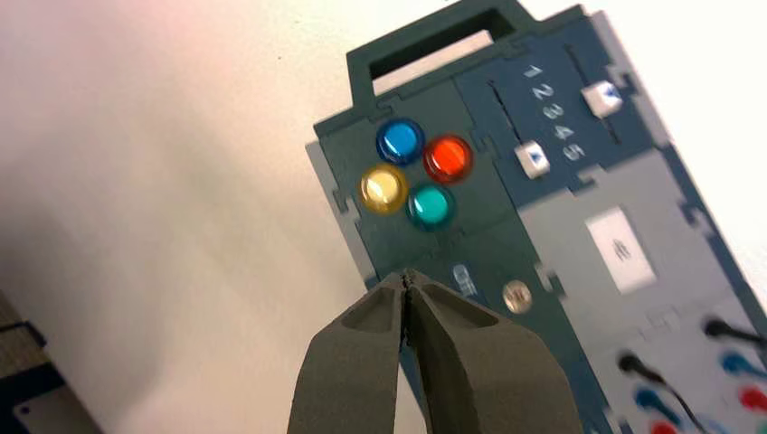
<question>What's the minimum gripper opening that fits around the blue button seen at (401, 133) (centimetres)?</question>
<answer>3.0 cm</answer>
